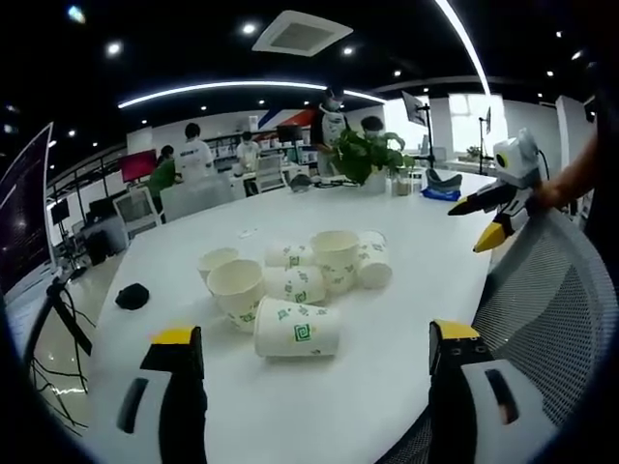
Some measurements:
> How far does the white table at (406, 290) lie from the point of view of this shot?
294 mm
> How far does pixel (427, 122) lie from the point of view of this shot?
1829 mm
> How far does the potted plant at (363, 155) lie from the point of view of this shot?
773 mm
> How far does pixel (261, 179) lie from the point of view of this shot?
2980 mm
